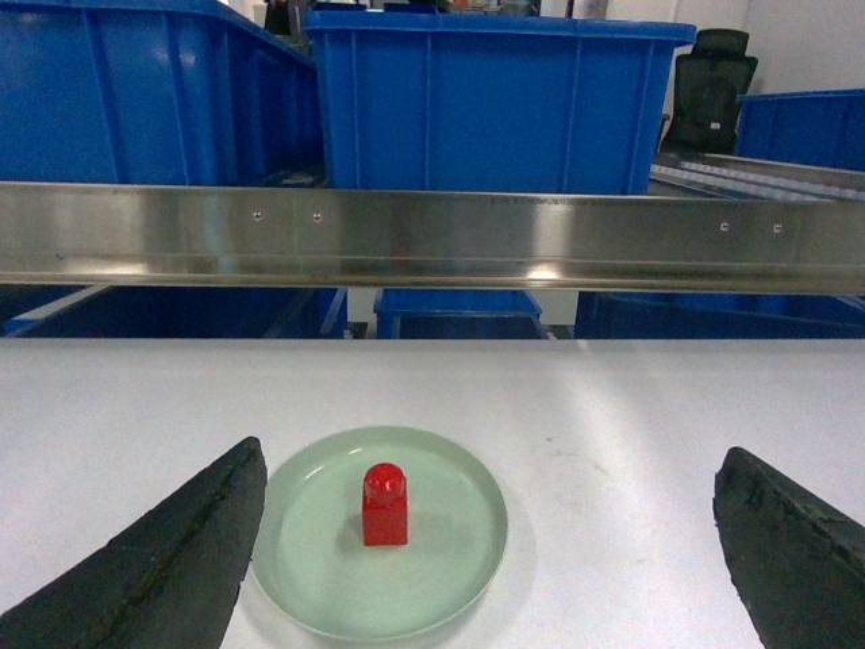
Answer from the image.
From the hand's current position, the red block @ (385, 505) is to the left.
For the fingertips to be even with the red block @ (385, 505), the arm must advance 17.7 cm.
